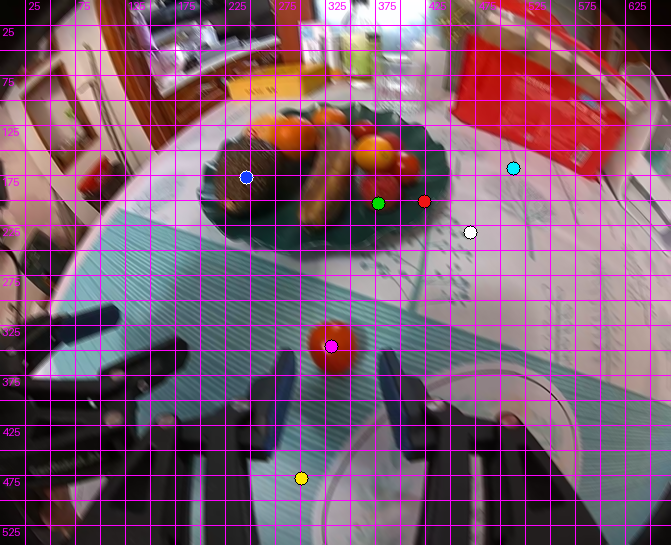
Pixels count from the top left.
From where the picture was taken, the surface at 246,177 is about 6.8 inches away.
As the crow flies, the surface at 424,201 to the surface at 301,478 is 8.4 inches.
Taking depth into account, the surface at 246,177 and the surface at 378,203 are 4.0 inches apart.
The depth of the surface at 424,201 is 7.3 inches.
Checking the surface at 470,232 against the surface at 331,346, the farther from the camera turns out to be the surface at 470,232.
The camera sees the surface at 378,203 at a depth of 7.4 inches.
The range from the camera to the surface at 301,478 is 4.7 inches.
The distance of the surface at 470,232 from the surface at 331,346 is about 6.0 inches.
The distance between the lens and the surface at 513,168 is 9.4 inches.
